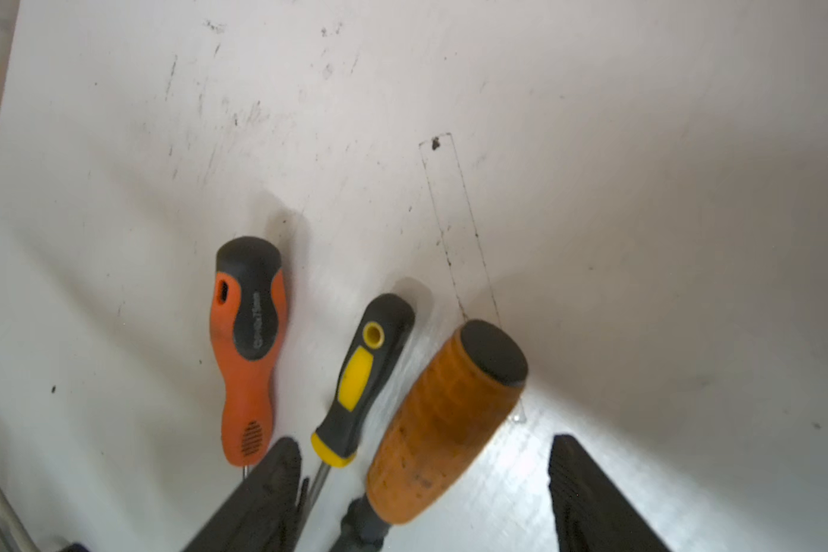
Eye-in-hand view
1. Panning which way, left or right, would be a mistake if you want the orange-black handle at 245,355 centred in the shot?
right
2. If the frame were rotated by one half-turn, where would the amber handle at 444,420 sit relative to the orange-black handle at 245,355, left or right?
left
